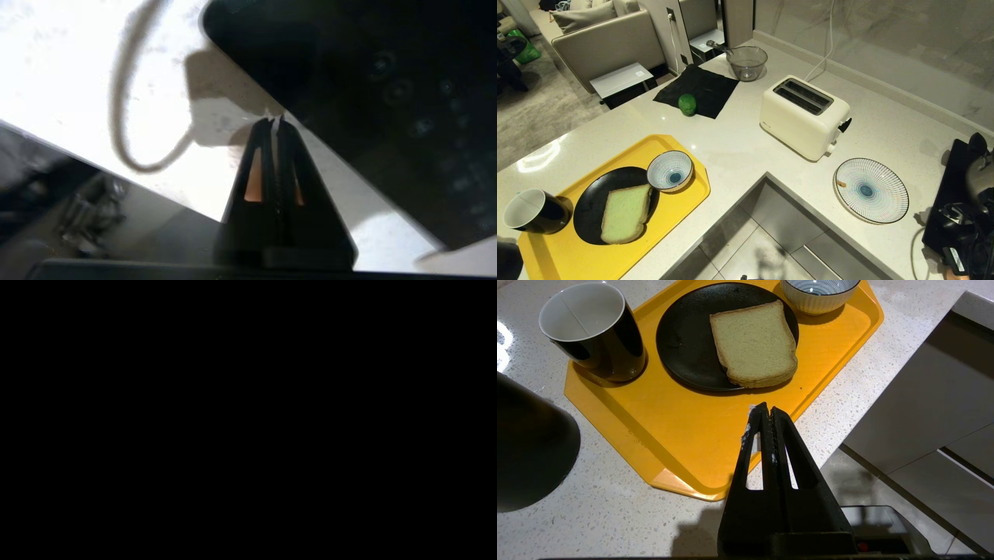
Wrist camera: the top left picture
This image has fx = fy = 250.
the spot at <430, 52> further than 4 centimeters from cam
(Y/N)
Y
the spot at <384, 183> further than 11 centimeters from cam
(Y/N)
Y
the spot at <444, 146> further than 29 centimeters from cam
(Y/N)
N
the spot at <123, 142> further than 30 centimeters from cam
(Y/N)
N
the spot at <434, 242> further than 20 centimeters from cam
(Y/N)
Y
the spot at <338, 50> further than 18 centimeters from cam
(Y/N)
N
